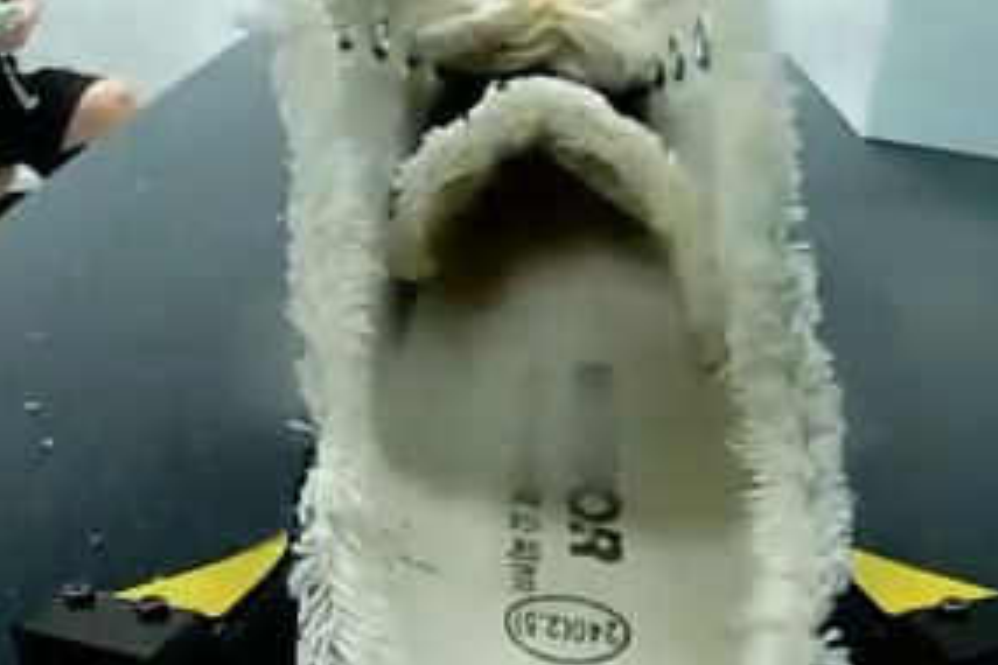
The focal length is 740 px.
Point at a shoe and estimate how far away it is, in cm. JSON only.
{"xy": [576, 512], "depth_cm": 11.3}
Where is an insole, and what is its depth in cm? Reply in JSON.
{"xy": [551, 411], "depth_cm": 13.1}
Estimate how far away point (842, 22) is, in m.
0.370
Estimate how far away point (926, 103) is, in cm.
33.0
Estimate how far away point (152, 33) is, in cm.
150.2
